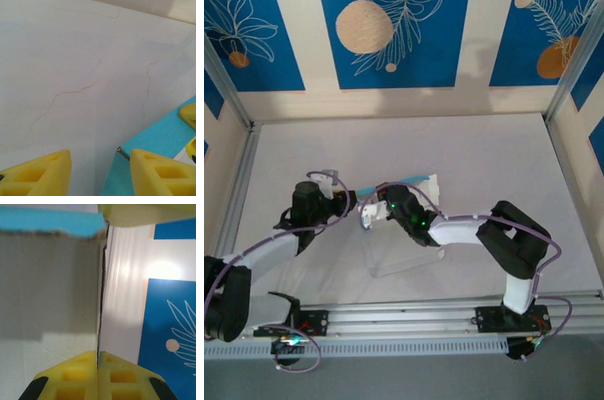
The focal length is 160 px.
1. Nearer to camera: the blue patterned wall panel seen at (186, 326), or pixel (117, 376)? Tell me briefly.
Pixel (117, 376), by the look of it.
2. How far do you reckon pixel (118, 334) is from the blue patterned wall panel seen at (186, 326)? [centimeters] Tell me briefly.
roughly 20 cm
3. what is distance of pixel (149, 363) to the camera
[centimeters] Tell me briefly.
47 cm.
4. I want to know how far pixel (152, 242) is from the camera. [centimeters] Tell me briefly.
Depth: 50 cm.
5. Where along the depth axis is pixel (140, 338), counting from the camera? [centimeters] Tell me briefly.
About 49 cm from the camera.
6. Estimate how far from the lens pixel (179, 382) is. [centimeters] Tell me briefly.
Close to 45 cm.
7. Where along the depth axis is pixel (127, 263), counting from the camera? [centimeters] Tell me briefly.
About 52 cm.
